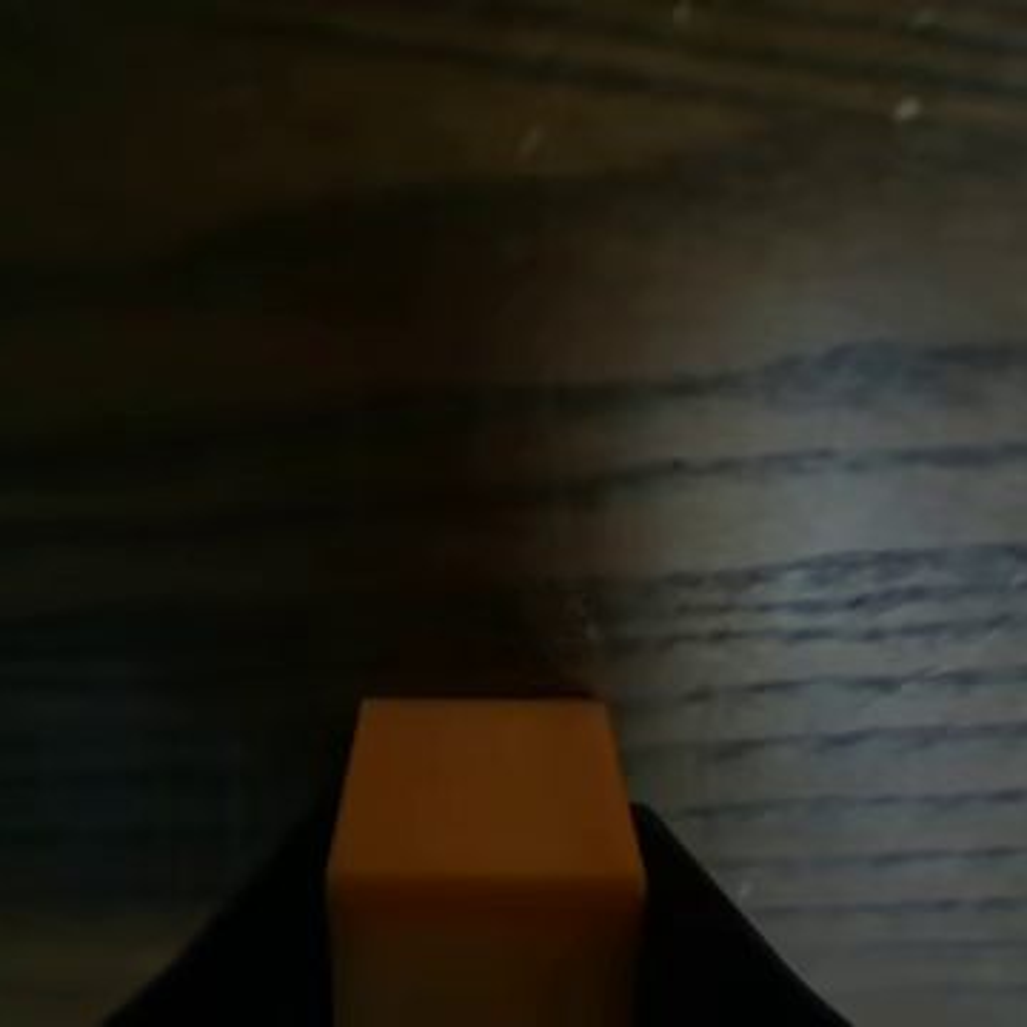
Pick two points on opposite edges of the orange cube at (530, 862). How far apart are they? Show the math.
Actual span ≈ 2.6 cm
Opposite edges: (329, 862), (640, 862)
Span in the image = 640 - 329 = 311 px
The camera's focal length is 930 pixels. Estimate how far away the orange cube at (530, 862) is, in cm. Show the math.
Distance = focal length * actual span / span in the image = 930 * 2.6 / 311 = 7.8 cm
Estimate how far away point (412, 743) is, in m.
0.09
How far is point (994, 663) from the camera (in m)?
0.10
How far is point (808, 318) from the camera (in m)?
0.09
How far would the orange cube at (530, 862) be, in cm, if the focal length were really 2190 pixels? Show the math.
Distance = focal length * actual span / span in the image = 2190 * 2.6 / 311 = 18.3 cm
